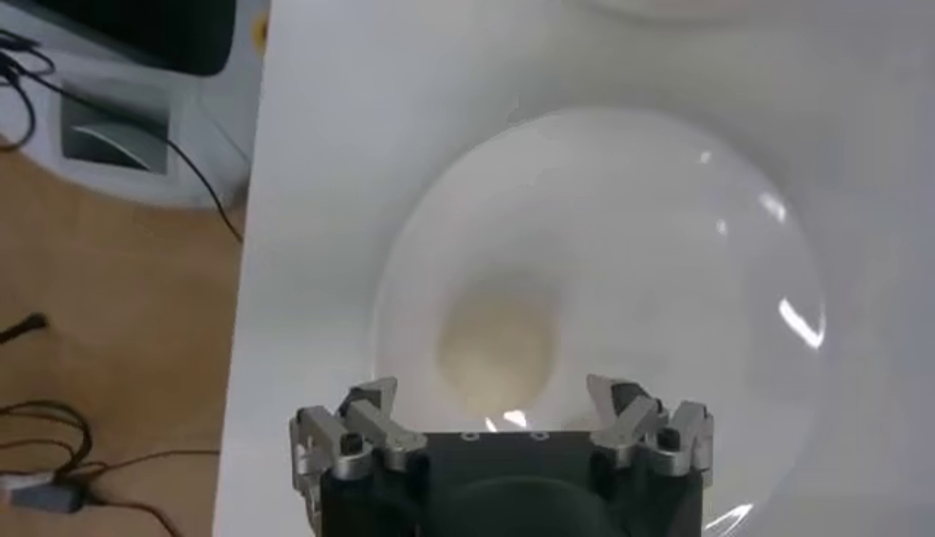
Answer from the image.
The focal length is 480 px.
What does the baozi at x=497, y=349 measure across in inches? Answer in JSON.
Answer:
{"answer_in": 3.1}
